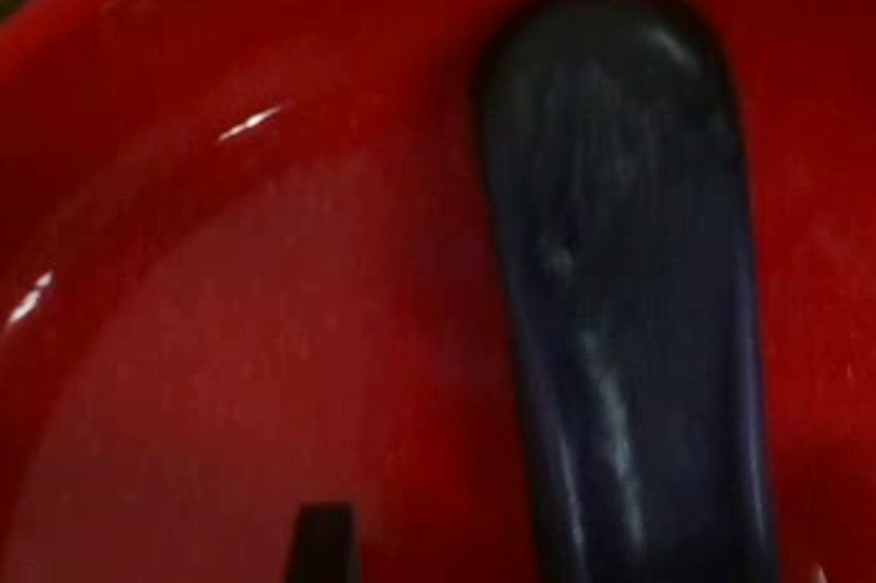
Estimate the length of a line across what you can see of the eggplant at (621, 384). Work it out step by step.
True span ≈ 3.3 cm
Endpoints: (520, 397), (760, 367)
Span in pixels = √((760 − 520)² + (397 − 367)²) = 242 px
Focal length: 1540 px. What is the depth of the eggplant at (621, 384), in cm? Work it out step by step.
Distance = focal length × true span ÷ span in pixels = 1540 × 3.3 ÷ 242 = 21.0 cm
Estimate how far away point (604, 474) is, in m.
0.21
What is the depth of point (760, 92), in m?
0.23
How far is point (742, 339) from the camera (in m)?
0.21
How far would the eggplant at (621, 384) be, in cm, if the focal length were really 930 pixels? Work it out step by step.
Distance = focal length × true span ÷ span in pixels = 930 × 3.3 ÷ 242 = 12.7 cm
